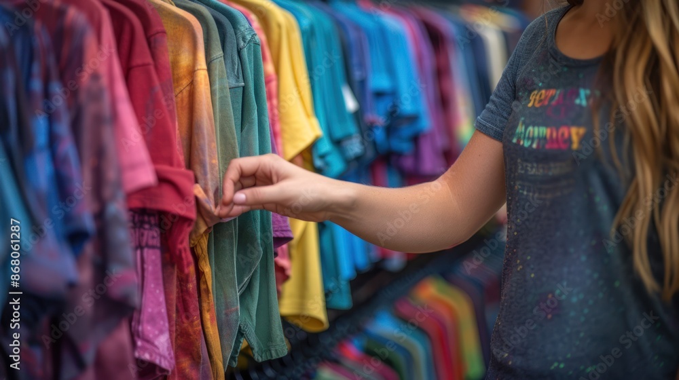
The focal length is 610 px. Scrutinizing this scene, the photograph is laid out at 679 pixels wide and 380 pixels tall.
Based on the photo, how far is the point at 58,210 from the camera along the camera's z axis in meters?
0.77

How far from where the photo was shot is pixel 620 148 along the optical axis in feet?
2.45

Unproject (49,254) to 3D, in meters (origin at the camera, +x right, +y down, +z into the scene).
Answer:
(-0.36, 0.08, 0.76)

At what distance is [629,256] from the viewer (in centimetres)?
76

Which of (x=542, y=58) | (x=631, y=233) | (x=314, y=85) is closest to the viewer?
(x=631, y=233)

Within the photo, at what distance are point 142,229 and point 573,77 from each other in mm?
642

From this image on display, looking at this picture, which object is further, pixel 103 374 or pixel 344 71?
pixel 344 71

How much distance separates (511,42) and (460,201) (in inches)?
53.7

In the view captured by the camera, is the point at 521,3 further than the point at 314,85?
Yes

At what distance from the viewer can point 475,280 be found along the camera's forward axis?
7.61 feet

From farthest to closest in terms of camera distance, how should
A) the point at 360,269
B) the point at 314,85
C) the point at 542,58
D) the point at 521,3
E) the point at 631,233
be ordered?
the point at 521,3, the point at 360,269, the point at 314,85, the point at 542,58, the point at 631,233

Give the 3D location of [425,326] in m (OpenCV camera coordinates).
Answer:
(0.29, 0.46, 2.05)

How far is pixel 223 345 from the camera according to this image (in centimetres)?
109

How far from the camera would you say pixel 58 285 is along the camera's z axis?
75 centimetres

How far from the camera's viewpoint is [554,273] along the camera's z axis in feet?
2.69

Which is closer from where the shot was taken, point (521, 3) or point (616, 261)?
point (616, 261)

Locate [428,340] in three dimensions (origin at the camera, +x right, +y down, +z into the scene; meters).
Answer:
(0.29, 0.50, 2.01)

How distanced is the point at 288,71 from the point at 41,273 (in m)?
0.76

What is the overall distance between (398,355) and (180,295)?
1078mm

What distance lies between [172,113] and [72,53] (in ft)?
0.53

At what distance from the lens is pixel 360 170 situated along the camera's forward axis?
1774 millimetres

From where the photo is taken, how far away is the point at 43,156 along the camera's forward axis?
0.77m

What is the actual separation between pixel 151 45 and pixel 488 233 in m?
1.95
